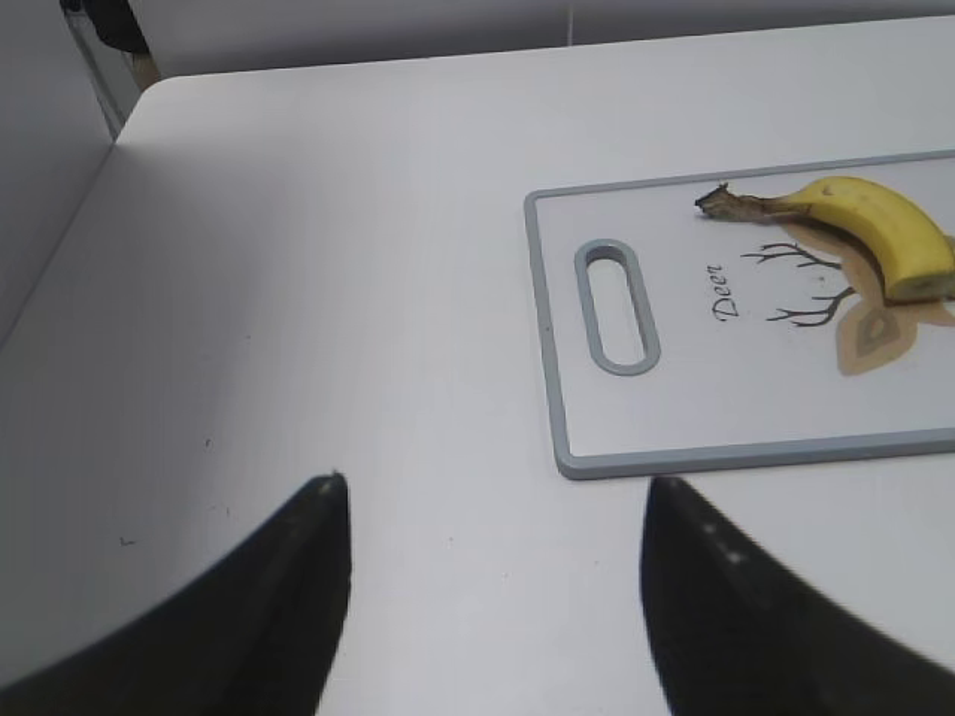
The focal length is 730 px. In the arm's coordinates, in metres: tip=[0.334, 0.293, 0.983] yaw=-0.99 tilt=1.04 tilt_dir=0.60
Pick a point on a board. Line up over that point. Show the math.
Board: at (673, 434)
Where the gripper would land: below the image
Error right in the image ≈ 0.091 m
Error up in the image ≈ 0.152 m
Image right, in the arm's axes = (cos(yaw), sin(yaw)) = (cos(-0.99), sin(-0.99)) = (0.549, -0.836)
Image up, in the arm's axes = (-sin(yaw), cos(yaw)) = (0.836, 0.549)
Move = error right · image right + error up · image up = 0.091 · (0.549, -0.836) + 0.152 · (0.836, 0.549) = (0.177, 0.007) m
New position = tip + move = (0.334, 0.293) + (0.177, 0.007) = (0.511, 0.300) m
Length of the move = √(0.177² + 0.007²) = 0.177 m
Lined up already (within 0.02 m)? 0.177 ≥ 0.02, so no
